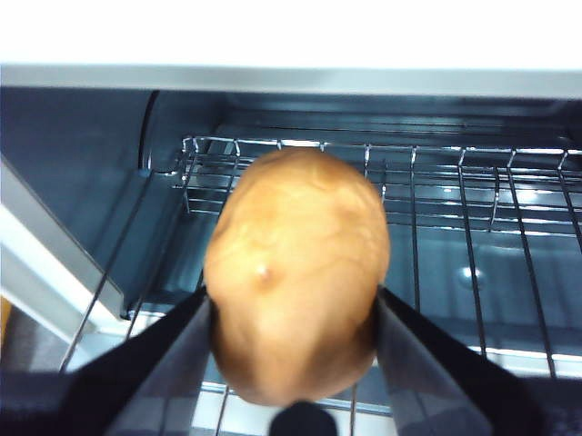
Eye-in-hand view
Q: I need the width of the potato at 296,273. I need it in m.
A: 0.050 m.
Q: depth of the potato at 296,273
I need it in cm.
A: 10.5 cm.
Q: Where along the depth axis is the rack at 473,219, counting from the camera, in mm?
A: 258 mm.
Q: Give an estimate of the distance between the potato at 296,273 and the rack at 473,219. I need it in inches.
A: 7.4 in.
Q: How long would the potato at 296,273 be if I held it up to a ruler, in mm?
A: 76 mm.
